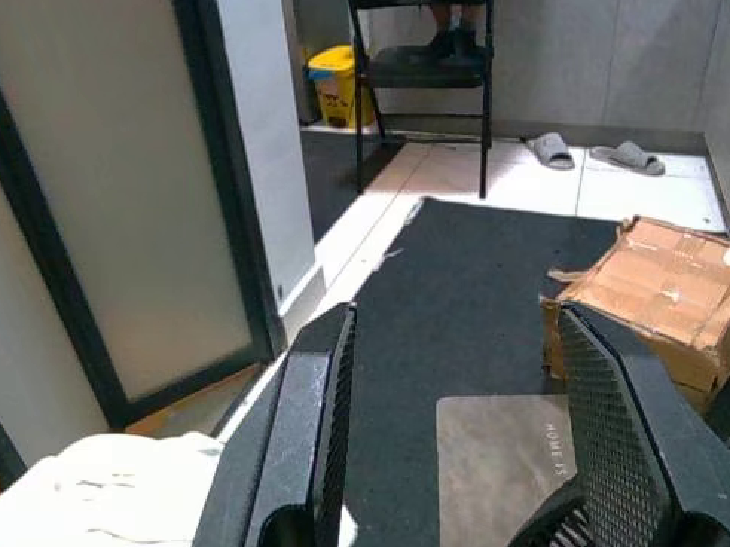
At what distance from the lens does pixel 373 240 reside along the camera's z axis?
150.4 cm

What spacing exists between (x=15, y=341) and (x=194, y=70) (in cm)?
45.3

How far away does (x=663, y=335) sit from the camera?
91.6 cm

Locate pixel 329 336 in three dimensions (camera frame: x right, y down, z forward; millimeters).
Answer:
(-5, 10, 94)

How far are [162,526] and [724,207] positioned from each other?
1.520 meters

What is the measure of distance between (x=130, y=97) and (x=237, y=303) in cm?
41.6

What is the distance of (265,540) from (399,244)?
141.9cm

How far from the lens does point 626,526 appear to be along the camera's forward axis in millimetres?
78

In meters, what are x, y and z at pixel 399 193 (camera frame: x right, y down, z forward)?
(0.095, -0.222, 1.667)

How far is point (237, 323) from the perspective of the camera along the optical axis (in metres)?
1.135

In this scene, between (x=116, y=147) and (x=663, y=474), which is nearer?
(x=663, y=474)

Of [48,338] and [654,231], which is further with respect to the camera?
[654,231]

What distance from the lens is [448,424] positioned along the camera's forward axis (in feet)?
3.427

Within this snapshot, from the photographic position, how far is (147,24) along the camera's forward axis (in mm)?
829

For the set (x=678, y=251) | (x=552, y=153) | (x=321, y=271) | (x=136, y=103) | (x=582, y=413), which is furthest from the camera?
(x=552, y=153)

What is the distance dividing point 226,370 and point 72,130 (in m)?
0.527

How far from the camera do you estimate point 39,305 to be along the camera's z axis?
33.84 inches

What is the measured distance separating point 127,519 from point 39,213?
608 mm

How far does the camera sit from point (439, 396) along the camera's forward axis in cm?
109.7

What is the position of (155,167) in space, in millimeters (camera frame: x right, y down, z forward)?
(-312, -159, 909)

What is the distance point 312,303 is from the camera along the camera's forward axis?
51.18 inches

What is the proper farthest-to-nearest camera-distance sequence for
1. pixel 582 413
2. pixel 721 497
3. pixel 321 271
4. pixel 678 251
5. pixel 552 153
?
pixel 552 153, pixel 321 271, pixel 678 251, pixel 582 413, pixel 721 497

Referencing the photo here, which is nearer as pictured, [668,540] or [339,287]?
[668,540]
